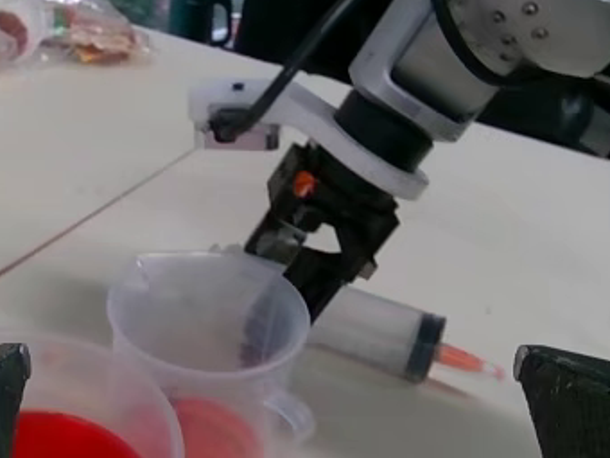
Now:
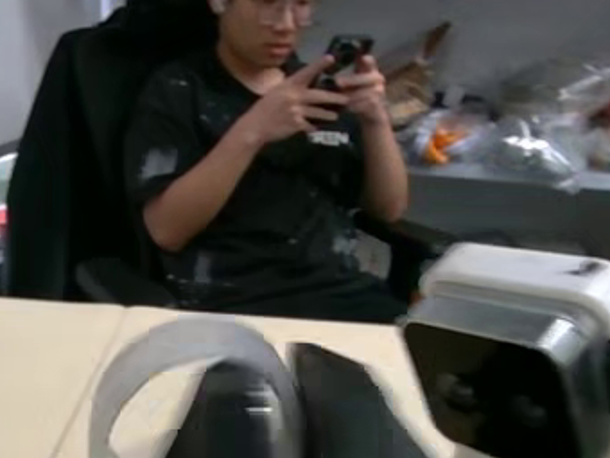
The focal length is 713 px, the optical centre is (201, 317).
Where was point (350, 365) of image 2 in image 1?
on the gripper
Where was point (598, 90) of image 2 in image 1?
out of view
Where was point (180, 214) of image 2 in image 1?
hidden
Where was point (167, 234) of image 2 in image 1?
hidden
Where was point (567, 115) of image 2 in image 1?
out of view
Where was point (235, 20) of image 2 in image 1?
out of view
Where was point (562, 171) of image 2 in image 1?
out of view
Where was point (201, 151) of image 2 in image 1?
out of view
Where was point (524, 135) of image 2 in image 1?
out of view
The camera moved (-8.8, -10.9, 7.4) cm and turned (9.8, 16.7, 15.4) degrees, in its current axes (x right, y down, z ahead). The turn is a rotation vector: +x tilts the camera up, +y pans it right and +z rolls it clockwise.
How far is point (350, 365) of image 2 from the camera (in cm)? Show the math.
Same point in image 1: it moves with the camera, so can't triangulate
Depth ≈ 9.5 cm
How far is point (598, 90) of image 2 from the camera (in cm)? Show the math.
Same point in image 1: out of view, so can't triangulate
Depth ≈ 141.9 cm
